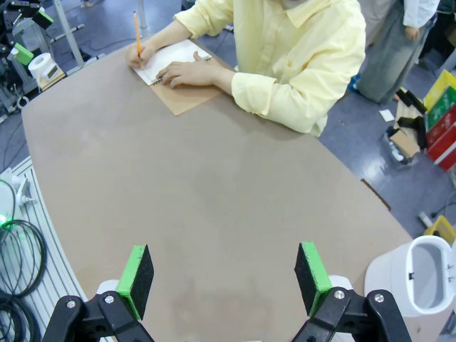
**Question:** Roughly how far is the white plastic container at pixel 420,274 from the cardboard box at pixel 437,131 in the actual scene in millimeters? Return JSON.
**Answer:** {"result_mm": 1928}

